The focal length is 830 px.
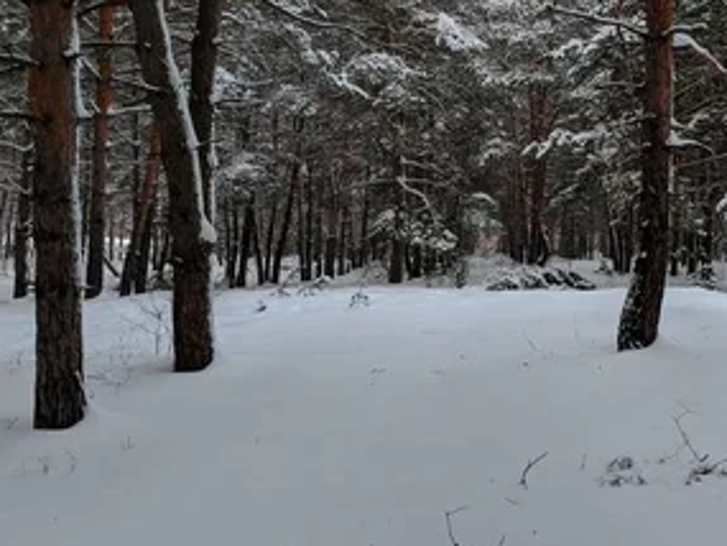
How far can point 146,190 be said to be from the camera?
20.0 meters

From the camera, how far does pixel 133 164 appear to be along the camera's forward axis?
30.0 meters

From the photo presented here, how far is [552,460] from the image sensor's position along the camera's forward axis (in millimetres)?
5573

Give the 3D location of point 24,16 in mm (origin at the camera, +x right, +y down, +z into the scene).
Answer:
(-6399, -4941, 16342)

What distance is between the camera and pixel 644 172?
772 centimetres

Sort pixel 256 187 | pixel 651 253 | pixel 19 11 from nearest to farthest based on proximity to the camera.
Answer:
pixel 651 253 → pixel 19 11 → pixel 256 187

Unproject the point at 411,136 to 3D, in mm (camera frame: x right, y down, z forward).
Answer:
(1365, -3808, 22688)

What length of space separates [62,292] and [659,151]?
5367 mm

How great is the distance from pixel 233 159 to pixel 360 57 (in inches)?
340

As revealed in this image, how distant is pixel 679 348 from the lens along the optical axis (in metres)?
7.64

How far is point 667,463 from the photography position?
5.40m

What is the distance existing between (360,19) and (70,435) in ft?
29.5

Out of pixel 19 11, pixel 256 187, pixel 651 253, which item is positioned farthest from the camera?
pixel 256 187

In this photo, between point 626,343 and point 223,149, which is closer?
point 626,343

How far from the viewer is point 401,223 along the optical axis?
2241cm

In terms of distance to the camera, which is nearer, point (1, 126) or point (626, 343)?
point (626, 343)

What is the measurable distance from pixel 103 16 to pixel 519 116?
17251 mm

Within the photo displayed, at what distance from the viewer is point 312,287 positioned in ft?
64.1

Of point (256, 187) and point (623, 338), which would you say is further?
point (256, 187)

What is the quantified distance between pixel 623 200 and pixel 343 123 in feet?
27.3

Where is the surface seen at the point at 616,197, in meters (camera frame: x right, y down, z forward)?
(6.28, -1.86, 19.83)

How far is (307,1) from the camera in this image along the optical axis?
47.7ft

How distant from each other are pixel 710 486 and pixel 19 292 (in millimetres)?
21528
